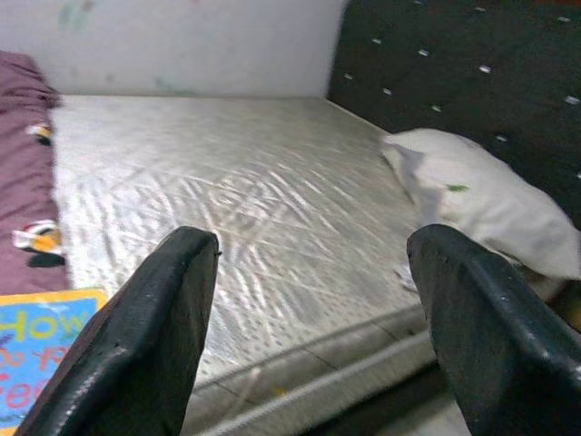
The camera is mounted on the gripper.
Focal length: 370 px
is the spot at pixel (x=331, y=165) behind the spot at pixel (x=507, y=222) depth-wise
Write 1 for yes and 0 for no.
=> 1
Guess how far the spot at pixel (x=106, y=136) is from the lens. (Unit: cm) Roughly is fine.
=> 111 cm.
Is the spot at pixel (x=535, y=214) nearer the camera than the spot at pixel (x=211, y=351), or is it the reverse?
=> The spot at pixel (x=211, y=351).
